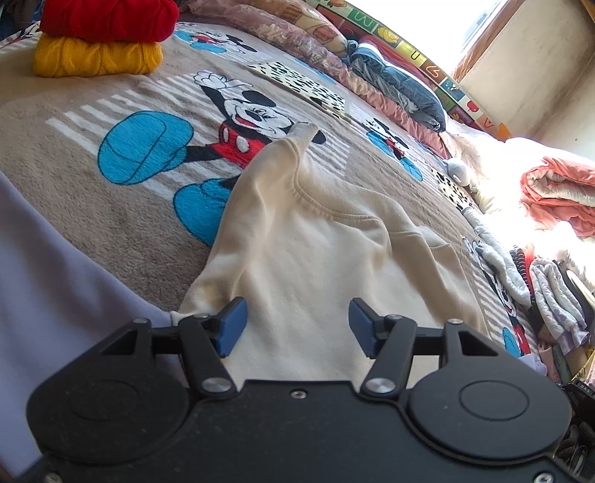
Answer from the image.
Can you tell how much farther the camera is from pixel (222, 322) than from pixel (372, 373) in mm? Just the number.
36
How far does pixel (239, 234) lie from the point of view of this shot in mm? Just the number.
166
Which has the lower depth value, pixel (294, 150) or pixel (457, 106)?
pixel (294, 150)
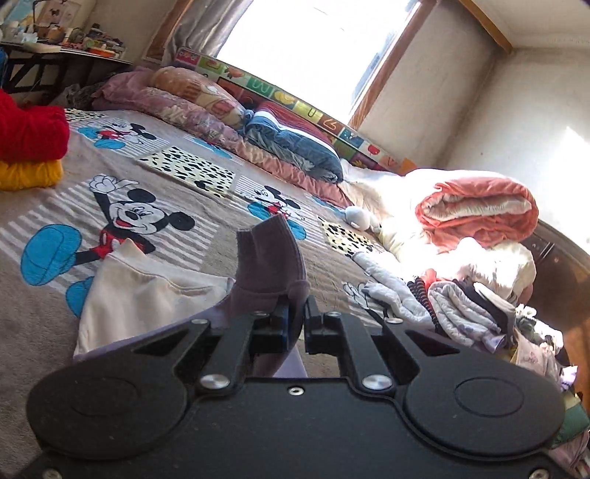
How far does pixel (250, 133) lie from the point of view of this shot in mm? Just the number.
1236
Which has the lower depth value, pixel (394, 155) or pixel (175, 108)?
pixel (175, 108)
